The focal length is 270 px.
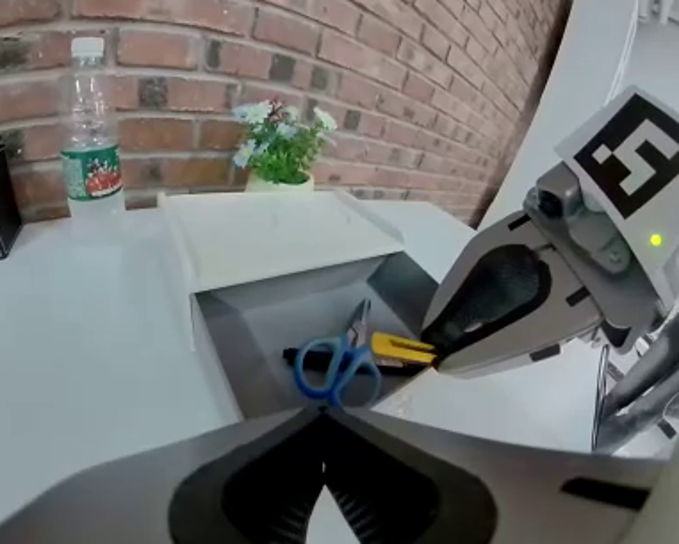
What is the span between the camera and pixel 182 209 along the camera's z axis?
0.712ft

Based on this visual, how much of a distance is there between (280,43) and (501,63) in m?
0.780

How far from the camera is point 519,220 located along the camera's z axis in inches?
6.51

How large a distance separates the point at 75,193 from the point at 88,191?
1.2cm

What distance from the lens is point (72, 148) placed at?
0.161 m

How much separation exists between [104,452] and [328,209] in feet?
0.997

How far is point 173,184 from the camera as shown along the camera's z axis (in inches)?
13.48

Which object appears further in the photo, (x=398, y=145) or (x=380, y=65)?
(x=398, y=145)

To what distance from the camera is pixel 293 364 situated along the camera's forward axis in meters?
0.205

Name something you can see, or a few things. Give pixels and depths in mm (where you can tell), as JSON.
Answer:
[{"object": "open white box", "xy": [261, 320], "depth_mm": 228}, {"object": "box lid", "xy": [275, 234], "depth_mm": 235}, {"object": "knife", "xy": [403, 345]}, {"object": "white table", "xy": [8, 345]}, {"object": "small plant", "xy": [284, 140], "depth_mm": 303}, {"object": "water bottle", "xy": [91, 148]}]

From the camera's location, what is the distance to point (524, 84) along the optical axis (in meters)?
0.842

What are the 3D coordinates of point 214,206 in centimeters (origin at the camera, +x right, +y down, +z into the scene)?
(-12.0, -6.4, 24.0)

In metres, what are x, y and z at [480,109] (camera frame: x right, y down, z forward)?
(0.460, -0.515, 0.744)

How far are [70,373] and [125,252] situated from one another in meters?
0.161

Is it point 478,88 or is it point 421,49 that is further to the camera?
point 478,88

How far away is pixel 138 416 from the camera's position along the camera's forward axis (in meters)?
0.140

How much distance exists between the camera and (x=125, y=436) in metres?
0.126

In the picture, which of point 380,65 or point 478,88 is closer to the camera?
point 380,65
